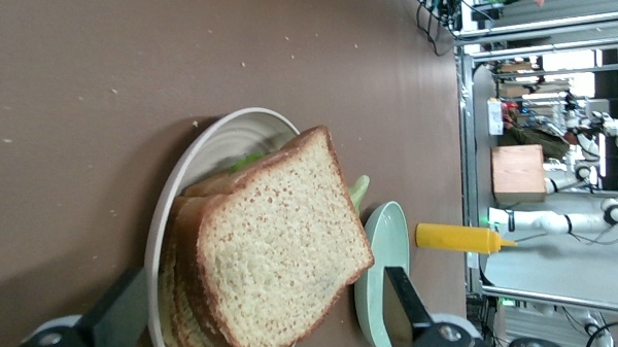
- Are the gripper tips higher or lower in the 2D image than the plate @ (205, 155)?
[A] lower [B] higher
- A
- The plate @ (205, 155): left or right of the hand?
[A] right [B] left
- B
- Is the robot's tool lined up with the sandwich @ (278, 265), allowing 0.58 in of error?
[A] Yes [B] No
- B
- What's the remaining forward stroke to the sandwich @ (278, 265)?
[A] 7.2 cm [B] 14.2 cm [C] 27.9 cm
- A
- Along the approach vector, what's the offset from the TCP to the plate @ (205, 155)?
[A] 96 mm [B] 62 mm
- A
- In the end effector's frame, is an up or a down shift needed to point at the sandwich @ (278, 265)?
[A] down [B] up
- A
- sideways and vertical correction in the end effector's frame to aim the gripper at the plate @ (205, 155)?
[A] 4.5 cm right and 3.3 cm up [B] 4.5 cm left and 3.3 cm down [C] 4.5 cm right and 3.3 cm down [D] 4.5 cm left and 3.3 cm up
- D
